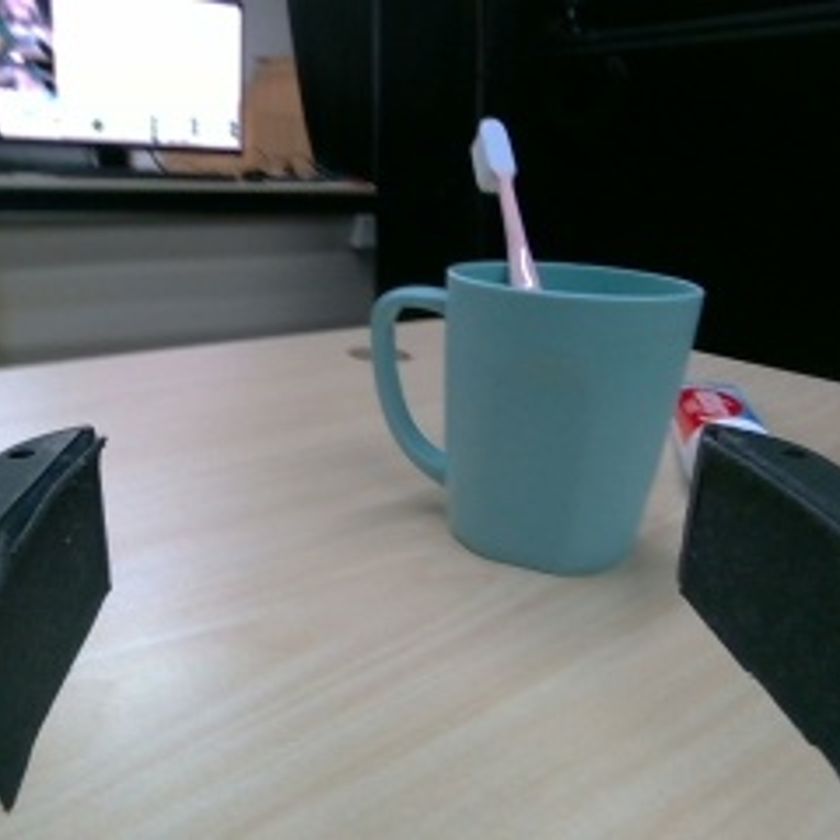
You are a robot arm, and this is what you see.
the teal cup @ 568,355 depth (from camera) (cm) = 23.8
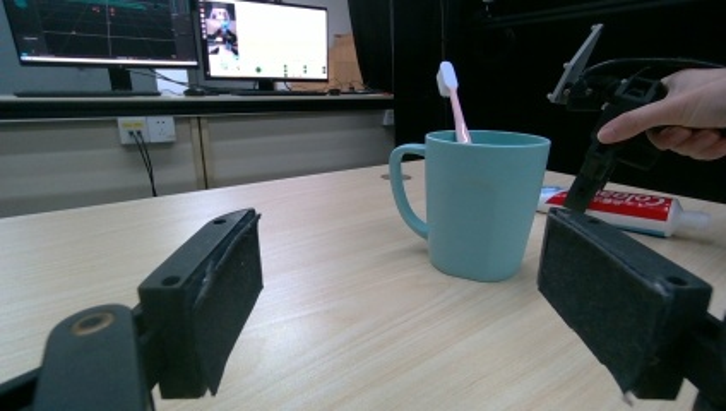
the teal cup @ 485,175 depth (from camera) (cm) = 23.9
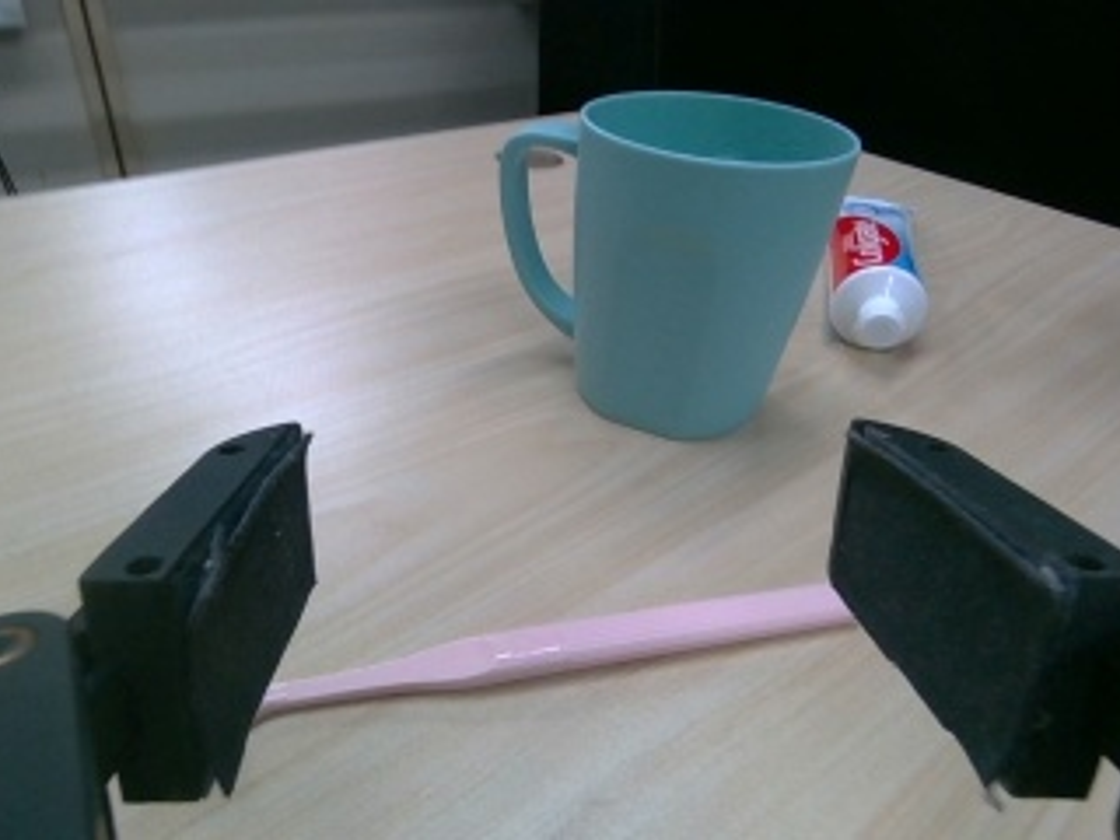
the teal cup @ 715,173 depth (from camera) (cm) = 20.7
